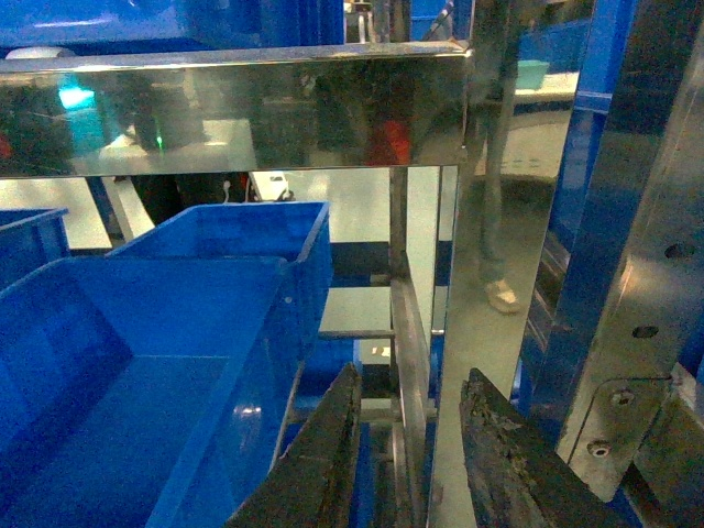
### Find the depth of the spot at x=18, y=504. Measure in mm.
451 millimeters.

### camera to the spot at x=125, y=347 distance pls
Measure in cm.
65.3 centimeters.

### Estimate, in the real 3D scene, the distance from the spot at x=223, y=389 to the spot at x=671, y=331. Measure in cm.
30.8 centimeters.

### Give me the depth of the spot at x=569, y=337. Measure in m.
0.271 meters.

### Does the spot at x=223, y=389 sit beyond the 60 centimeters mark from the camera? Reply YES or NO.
NO.

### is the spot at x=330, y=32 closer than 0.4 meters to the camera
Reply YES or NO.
NO.

